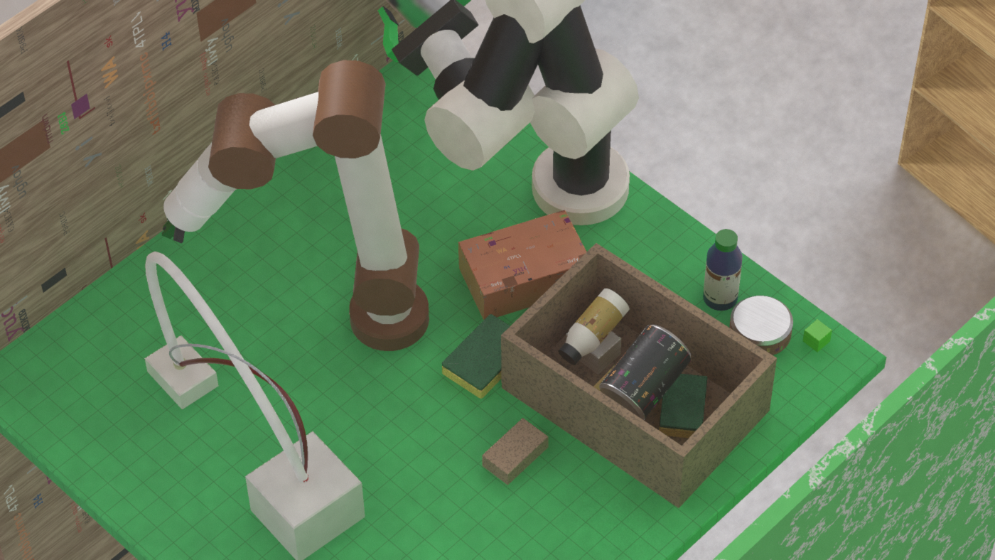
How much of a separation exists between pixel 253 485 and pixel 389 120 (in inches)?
27.89

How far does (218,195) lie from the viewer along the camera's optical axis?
10.371ft

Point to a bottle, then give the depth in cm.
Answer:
[593,325], 328.7 cm

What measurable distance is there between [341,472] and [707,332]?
52.0 centimetres

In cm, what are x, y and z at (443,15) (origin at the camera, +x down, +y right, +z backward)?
(-36.7, -7.6, -343.4)

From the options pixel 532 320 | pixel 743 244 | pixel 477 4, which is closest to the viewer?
pixel 532 320

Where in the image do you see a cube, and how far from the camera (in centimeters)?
(816, 335), 334.9 centimeters

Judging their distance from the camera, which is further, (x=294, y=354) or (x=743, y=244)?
(x=743, y=244)

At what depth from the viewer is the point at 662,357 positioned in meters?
3.20

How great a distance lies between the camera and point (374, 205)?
10.359 ft

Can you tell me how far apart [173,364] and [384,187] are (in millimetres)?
408

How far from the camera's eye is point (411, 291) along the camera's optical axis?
3.27 metres

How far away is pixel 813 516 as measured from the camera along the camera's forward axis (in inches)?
108.62

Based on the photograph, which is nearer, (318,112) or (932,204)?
(318,112)

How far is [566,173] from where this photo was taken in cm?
346.5

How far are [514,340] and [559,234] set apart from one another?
0.24m

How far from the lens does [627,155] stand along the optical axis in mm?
4825

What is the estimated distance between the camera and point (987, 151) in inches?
189.62

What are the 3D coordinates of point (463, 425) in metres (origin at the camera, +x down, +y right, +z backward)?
(0.194, -0.045, -3.296)
